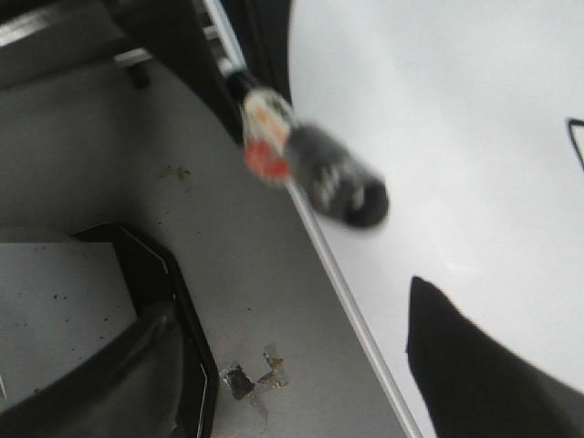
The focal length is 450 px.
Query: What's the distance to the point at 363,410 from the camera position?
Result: I'd estimate 92.3 cm.
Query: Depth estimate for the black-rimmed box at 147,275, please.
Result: I'd estimate 88.3 cm.
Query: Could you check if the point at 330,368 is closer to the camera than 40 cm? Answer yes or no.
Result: no
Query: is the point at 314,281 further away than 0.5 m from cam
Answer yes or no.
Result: yes
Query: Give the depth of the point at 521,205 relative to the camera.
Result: 29.0 cm.
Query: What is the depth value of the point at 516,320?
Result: I'd say 30.7 cm.
